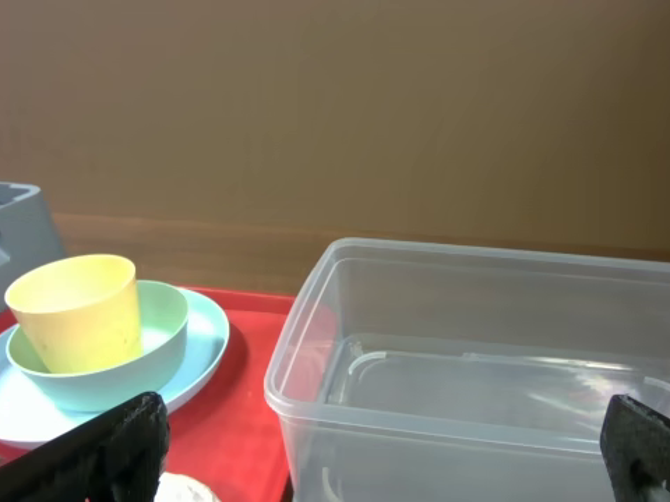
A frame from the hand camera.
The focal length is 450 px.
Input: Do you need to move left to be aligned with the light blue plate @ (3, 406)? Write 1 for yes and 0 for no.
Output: 1
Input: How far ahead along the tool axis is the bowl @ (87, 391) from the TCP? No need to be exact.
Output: Around 149 mm forward.
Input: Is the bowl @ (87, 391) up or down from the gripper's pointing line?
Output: For pointing at the bowl @ (87, 391), the required vertical shift in the gripper's frame is down.
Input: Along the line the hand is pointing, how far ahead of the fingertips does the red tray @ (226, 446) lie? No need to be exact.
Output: Something like 144 mm.
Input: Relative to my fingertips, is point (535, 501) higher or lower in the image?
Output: In the image, point (535, 501) appears lower than the fingertips.
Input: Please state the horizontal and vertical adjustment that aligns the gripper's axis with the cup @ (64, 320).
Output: To center the cup @ (64, 320) on the tool axis, the gripper moves 198 mm left and 83 mm down.
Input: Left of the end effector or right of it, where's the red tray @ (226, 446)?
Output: Looks like left.
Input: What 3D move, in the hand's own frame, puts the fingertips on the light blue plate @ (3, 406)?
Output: Go 267 mm left, 158 mm down and 164 mm forward.
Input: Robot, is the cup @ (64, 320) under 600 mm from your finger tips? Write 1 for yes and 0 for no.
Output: 1
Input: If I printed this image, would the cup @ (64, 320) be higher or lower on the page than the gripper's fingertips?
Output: The cup @ (64, 320) is higher in the image.
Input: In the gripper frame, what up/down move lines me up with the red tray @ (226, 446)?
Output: The up/down offset of the red tray @ (226, 446) from the tool axis, in the end effector's frame, is 171 mm down.
